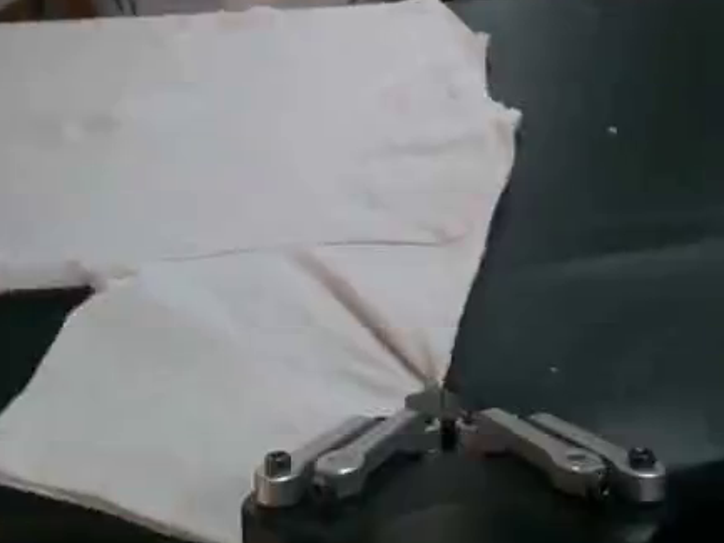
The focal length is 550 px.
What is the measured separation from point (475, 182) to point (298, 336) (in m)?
0.154

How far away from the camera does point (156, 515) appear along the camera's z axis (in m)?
0.208

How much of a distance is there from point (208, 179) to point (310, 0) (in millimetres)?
3533

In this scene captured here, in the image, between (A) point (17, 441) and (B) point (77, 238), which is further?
(B) point (77, 238)

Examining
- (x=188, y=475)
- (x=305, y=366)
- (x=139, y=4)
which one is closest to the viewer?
(x=188, y=475)

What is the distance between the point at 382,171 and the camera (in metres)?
0.366

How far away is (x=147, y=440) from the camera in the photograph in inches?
9.19

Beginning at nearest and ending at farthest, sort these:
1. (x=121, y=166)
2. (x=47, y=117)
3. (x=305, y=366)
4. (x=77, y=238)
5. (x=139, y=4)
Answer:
(x=305, y=366) < (x=77, y=238) < (x=121, y=166) < (x=47, y=117) < (x=139, y=4)

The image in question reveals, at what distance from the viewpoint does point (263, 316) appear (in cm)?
27.9

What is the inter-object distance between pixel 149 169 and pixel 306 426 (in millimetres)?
258

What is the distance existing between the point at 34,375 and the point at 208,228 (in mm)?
121

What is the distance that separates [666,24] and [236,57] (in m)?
0.429

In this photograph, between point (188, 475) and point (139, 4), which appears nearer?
point (188, 475)

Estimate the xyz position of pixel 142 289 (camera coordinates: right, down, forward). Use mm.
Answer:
(-115, 10, 300)

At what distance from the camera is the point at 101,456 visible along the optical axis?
23.0 cm

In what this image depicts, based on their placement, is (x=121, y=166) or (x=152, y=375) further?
(x=121, y=166)

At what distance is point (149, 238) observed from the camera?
342mm

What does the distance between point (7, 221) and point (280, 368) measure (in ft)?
0.785

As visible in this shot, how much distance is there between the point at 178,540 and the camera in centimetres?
20.2

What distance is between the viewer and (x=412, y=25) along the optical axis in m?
0.560

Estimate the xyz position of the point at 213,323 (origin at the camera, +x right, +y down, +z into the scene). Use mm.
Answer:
(-73, 25, 277)

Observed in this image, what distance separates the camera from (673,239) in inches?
11.15

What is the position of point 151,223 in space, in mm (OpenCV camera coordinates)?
(-131, -30, 355)
